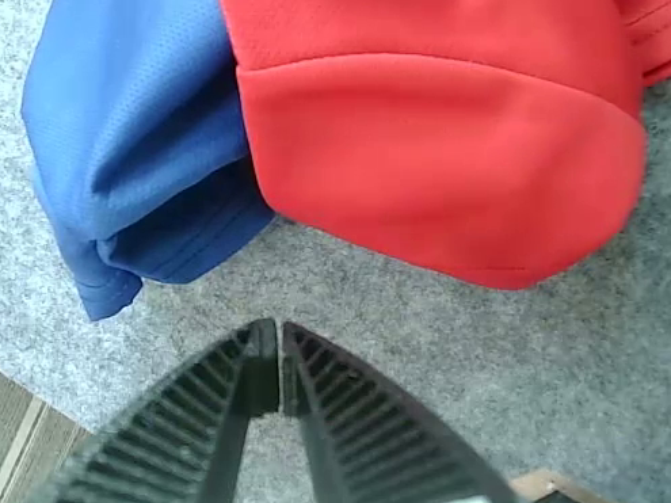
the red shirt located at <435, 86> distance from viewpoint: 0.146 m.
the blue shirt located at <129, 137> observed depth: 0.140 m.
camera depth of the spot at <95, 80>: 0.160 m.
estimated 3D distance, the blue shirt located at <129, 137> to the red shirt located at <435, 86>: 0.073 m.
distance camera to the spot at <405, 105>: 0.146 m.
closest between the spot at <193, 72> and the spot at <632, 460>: The spot at <193, 72>.
